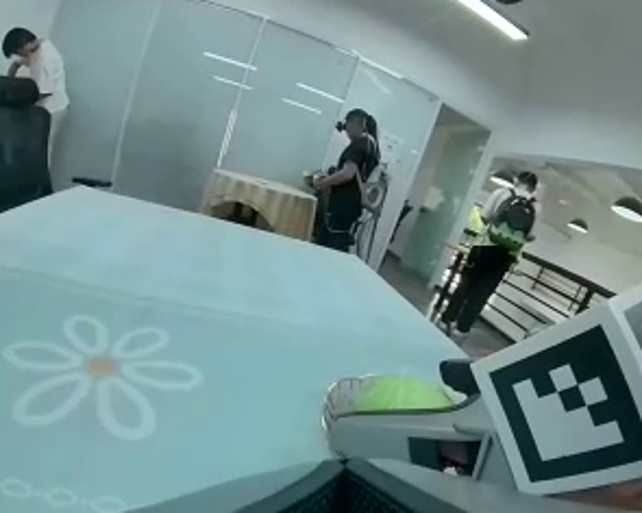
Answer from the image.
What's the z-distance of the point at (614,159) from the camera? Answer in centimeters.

250.7 centimeters.

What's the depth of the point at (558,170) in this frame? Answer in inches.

136.8 inches.

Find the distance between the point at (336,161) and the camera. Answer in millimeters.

3645 millimeters.

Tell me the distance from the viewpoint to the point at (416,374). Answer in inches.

15.4 inches.

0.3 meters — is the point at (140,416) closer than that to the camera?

Yes.

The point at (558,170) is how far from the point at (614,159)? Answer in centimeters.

97.3 centimeters.

